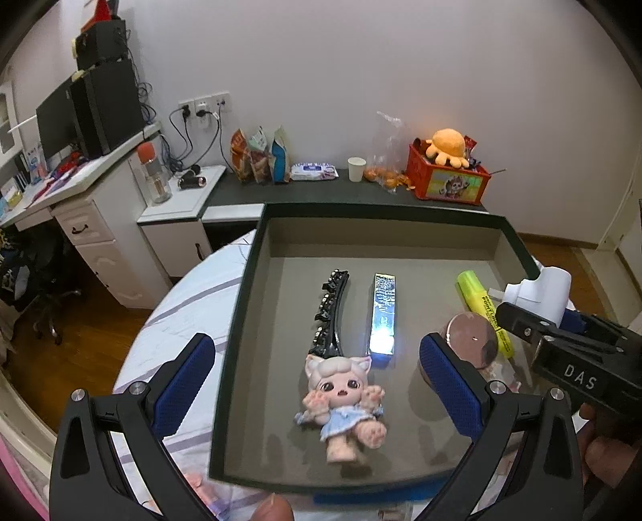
Q: Please compute the straight-line distance between point (302, 248) and point (185, 388). (Unit: metres)
A: ~0.201 m
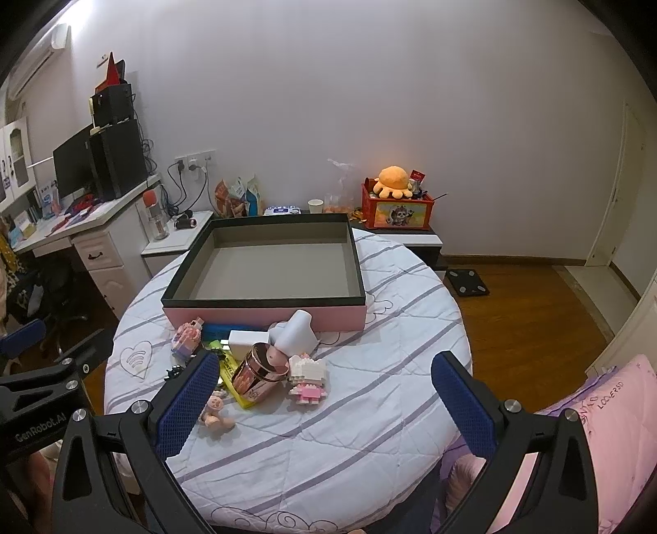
Q: Please compute the straight-line distance between point (183, 102) and point (384, 137). (Unit: metres)
A: ~1.062 m
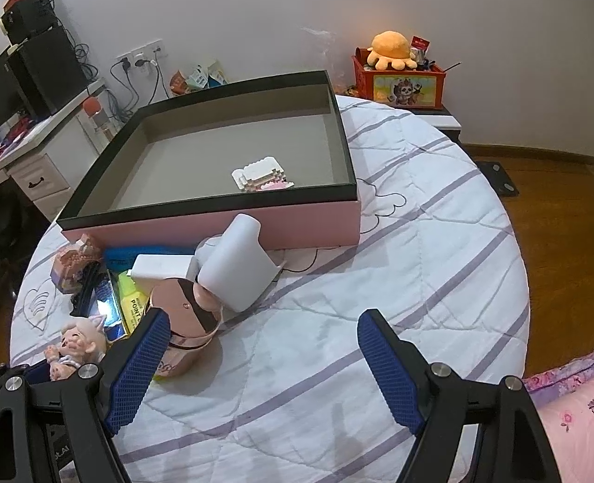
Q: Please compute the straight-line distance between point (20, 223) and point (494, 224). (Unit: metres)
A: ~2.048 m
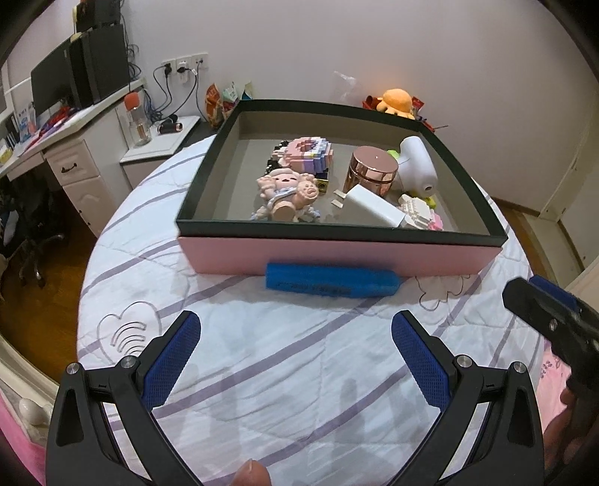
Q: Please compute the straight-line distance between point (286, 168) and point (342, 244). (Unit: metres)
A: ~0.095 m
